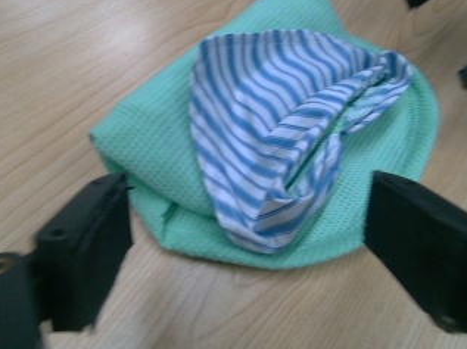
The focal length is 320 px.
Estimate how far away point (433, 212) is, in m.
0.071
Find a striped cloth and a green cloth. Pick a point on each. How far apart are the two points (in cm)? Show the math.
Striped cloth: at (292, 87), depth ≈ 16.0 cm
Green cloth: at (140, 139), depth ≈ 13.4 cm
Offset in the image plane ≈ 7.6 cm
Depth offset = 16.0 − 13.4 = 2.6 cm
Distance = √(offset in the image plane² + depth offset²) = √(7.6² + 2.6²) = 8.0 cm
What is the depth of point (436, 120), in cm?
17.9
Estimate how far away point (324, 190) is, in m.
0.140
